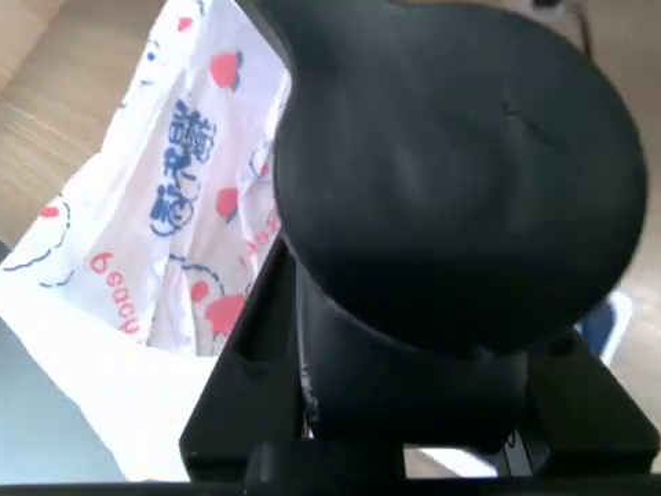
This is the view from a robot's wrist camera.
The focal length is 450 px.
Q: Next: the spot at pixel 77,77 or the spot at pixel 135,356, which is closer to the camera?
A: the spot at pixel 135,356
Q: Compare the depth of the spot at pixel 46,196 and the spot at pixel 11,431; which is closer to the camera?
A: the spot at pixel 46,196
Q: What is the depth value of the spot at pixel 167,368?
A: 28.1 centimetres
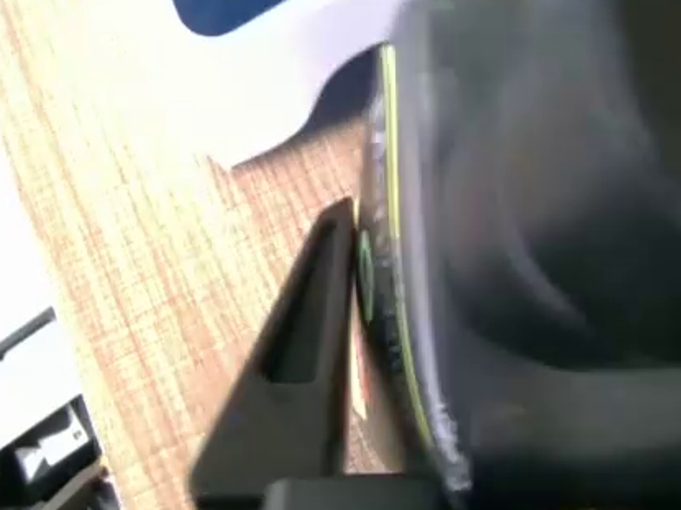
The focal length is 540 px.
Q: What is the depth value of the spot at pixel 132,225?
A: 17.6 centimetres
